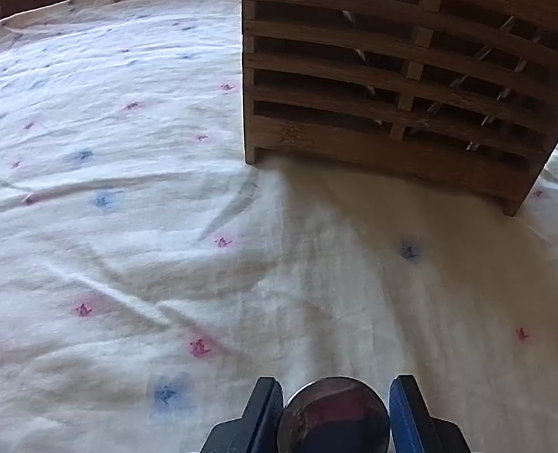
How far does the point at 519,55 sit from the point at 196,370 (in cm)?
16.5

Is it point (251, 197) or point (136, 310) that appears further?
point (251, 197)

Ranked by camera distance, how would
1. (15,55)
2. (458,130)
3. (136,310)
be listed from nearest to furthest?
(136,310), (458,130), (15,55)

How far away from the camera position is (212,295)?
14.7cm

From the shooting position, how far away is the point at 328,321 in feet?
0.464

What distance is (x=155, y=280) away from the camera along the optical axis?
0.150 meters

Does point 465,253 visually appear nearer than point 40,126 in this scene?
Yes

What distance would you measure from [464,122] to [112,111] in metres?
0.193

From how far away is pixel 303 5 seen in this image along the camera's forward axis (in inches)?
5.64

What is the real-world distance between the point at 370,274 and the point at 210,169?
90mm

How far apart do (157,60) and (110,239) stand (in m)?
0.171

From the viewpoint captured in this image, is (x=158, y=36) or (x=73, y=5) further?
(x=73, y=5)

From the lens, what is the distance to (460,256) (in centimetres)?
16.5

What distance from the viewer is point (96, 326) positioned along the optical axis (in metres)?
0.136

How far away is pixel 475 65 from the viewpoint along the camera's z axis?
142mm

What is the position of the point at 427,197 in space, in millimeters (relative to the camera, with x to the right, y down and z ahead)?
(69, -15, 189)

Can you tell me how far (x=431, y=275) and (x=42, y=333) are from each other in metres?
0.152

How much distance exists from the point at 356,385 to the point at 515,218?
5.22 inches

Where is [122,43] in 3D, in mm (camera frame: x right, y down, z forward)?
(-131, -153, 306)

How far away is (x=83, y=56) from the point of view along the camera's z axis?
0.294 m

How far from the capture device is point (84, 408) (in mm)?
115

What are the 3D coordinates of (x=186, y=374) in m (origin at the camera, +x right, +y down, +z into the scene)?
(-0.031, 0.046, 0.126)

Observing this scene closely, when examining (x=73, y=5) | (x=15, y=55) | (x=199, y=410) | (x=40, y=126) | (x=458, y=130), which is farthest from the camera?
(x=73, y=5)
